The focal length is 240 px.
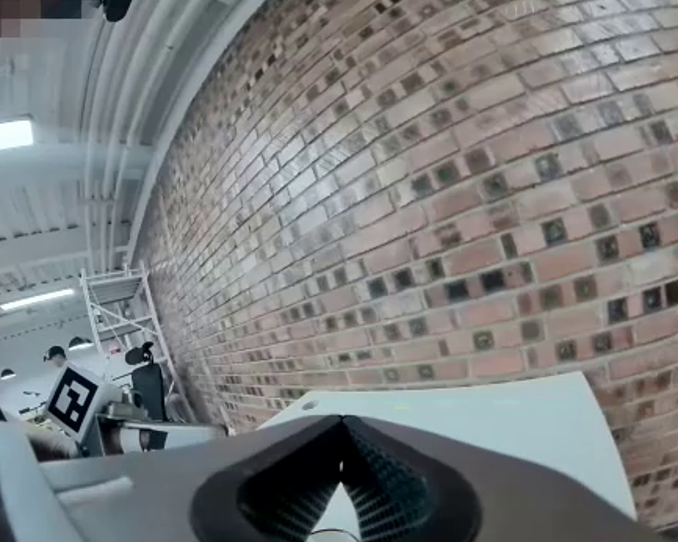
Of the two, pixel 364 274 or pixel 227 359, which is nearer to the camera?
pixel 364 274

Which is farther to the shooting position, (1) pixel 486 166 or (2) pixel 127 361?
(2) pixel 127 361

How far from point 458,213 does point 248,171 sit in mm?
751

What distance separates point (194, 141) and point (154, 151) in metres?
0.930

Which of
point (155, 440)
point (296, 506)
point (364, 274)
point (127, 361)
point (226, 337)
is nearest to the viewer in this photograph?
point (296, 506)

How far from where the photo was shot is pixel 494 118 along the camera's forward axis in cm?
39.4

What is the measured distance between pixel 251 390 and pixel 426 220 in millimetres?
1110

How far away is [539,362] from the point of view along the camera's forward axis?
381mm

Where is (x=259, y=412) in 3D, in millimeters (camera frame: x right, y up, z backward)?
(-422, -726, -1064)

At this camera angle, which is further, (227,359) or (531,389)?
(227,359)

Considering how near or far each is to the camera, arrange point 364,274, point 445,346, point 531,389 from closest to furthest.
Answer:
point 531,389
point 445,346
point 364,274

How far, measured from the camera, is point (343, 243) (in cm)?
64.1

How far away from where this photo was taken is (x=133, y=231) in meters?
2.315

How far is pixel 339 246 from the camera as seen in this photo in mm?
651

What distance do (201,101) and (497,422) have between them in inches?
68.32

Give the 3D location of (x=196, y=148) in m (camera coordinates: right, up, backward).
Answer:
(-0.747, 0.666, -1.103)

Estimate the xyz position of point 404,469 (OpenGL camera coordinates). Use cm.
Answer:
(2.1, -6.2, -5.8)

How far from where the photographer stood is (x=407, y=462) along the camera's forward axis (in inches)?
2.31

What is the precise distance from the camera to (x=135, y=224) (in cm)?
221.4

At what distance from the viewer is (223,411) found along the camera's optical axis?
4.501 feet

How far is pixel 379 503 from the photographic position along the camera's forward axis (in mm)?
64

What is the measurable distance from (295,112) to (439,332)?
0.767 m

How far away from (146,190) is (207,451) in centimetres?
254.1
